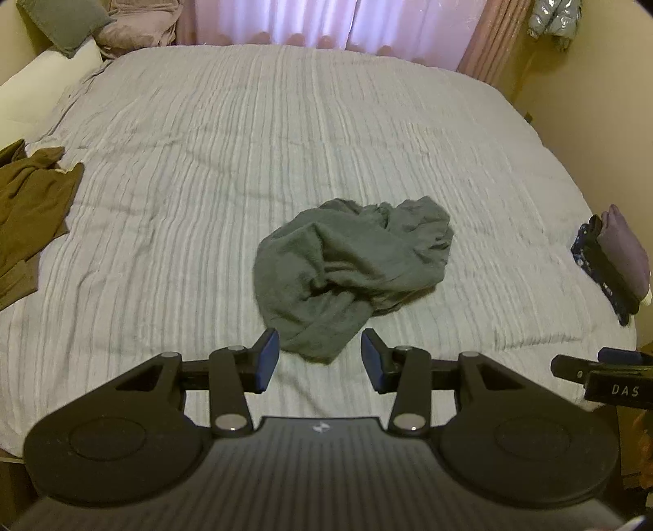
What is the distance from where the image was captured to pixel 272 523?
0.116 feet

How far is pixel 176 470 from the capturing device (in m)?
0.04

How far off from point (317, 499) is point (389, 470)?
0.050 feet

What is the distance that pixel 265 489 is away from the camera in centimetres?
4.3

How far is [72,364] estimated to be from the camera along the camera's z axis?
0.824 ft

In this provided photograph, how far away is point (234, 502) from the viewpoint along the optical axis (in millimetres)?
39

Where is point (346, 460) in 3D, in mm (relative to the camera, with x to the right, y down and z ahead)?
(4, 37, 51)

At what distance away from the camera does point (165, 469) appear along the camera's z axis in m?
0.04

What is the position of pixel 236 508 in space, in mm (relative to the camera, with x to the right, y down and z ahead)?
(-15, 40, 38)

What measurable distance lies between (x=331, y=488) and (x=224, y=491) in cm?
1.9

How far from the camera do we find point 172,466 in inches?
1.73

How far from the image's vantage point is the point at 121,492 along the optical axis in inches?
1.32

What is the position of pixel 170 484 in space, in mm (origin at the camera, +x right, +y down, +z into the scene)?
(-28, 39, 39)

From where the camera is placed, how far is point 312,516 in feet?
0.12
